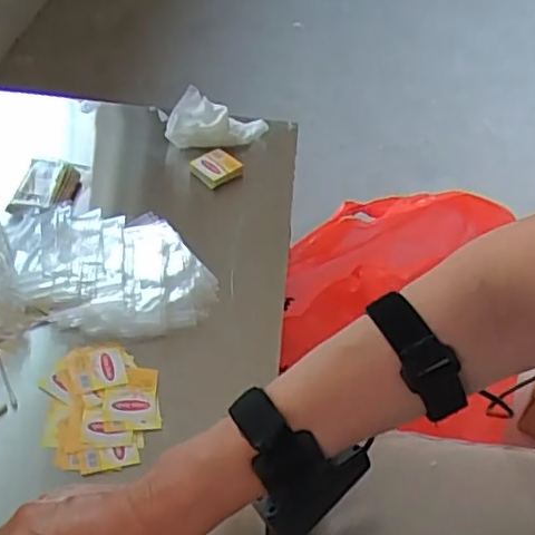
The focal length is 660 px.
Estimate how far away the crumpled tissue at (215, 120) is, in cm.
73.7
